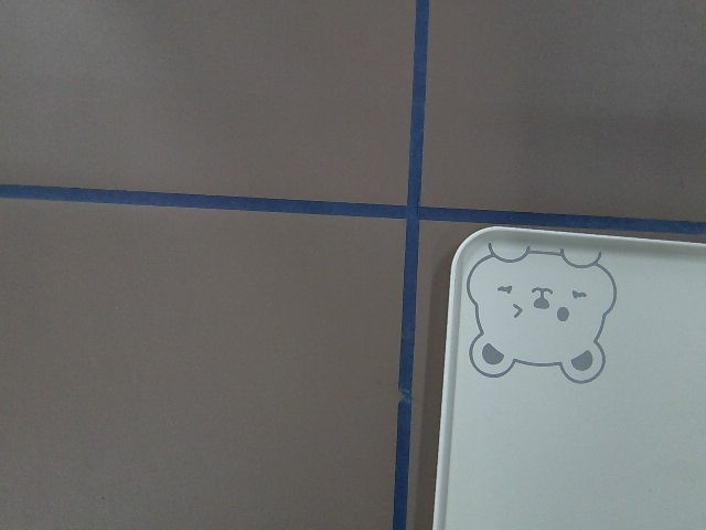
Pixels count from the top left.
Prompt: Compute the depth of pixel <628, 382> in camera coordinates. Reply in plain English.
Response: It's roughly 383 mm from the lens.

Prompt: Tell me the distance from the viewpoint to pixel <136, 462>. Reply in plain English.
Response: Approximately 370 mm.

Prompt: Depth to pixel <457, 62>, please. Reply in plain English.
Response: Maybe 387 mm.

Prompt: Please report the distance between the lens and pixel <435, 92>. Reply in plain English.
Response: Estimated at 386 mm.

Prompt: i need the depth for pixel <614, 158>
Reply in plain English.
Response: Its depth is about 389 mm.

Prompt: I want to know how far pixel <614, 158> is from pixel <136, 462>. Reply in plain English.
Response: It's about 420 mm.

Prompt: Find the depth of pixel <214, 443>. Reply in plain English.
Response: Around 373 mm.

